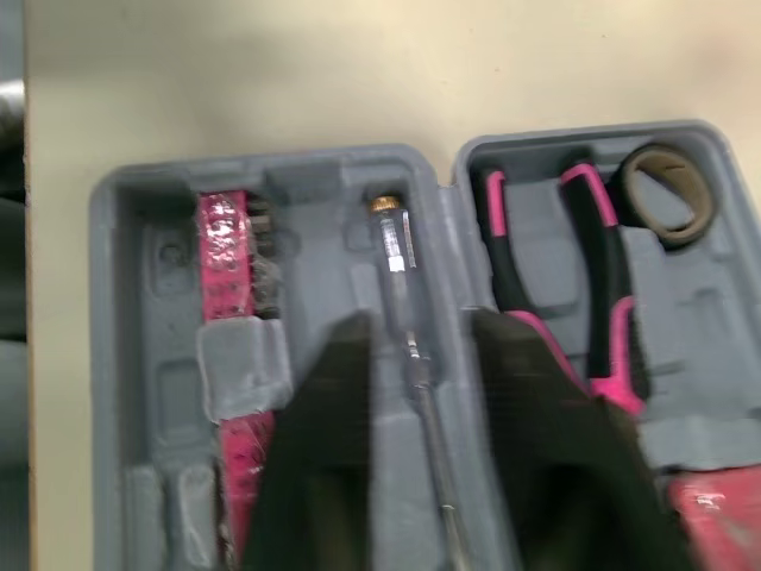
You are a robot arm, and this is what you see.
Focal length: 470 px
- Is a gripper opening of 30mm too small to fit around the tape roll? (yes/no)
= yes
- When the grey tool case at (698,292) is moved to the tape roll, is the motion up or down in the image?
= up
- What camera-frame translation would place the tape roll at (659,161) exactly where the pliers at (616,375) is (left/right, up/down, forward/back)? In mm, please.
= 34 to the left, 83 down, 32 back
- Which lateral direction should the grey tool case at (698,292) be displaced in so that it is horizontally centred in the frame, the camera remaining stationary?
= left
